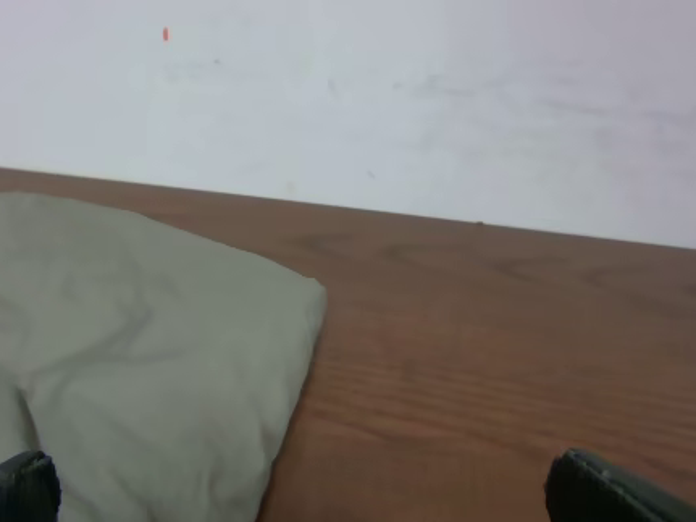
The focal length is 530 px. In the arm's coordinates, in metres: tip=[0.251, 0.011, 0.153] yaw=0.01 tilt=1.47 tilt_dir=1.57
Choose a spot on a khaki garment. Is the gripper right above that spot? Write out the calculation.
Khaki garment: pixel (94, 356)
Going straight down, the gripper lands: below the picture
Offset right in the picture ≈ -0.103 m
Offset up in the picture ≈ 0.160 m
Picture right, in the arm's axes = (cos(yaw), sin(yaw)) = (cos(0.01), sin(0.01)) = (1.000, 0.010)
Picture up, in the arm's axes = (-sin(yaw), cos(yaw)) = (-0.010, 1.000)
Move = offset right × picture right + offset up × picture up = -0.103 × (1.000, 0.010) + 0.160 × (-0.010, 1.000) = (-0.105, 0.159) m
Target = tip + move = (0.251, 0.011) + (-0.105, 0.159) = (0.146, 0.170) m
Distance to move = √((-0.105)² + 0.159²) = 0.191 m
Lined up (within 0.02 m)? 0.191 ≥ 0.02, so no
